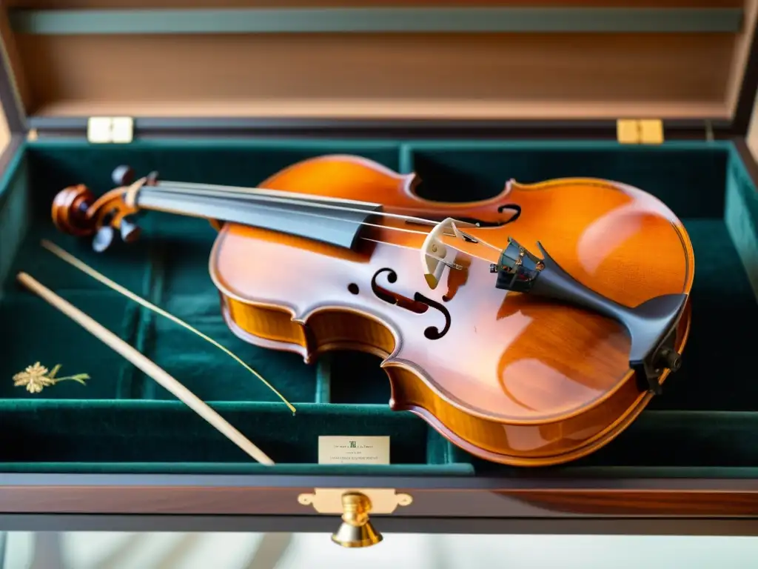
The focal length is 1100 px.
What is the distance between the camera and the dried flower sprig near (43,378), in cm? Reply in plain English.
The dried flower sprig near (43,378) sits 83.6 centimeters from the camera.
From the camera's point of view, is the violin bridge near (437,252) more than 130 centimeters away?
Nope.
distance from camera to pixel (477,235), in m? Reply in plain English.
Relative to the camera, pixel (477,235) sits at a depth of 0.769 meters.
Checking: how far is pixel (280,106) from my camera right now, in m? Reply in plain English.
The distance between the lens and pixel (280,106) is 0.976 meters.
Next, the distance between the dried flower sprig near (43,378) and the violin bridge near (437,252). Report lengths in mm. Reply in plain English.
Between the dried flower sprig near (43,378) and the violin bridge near (437,252), the distance is 323 millimeters.
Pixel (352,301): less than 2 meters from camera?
Yep.
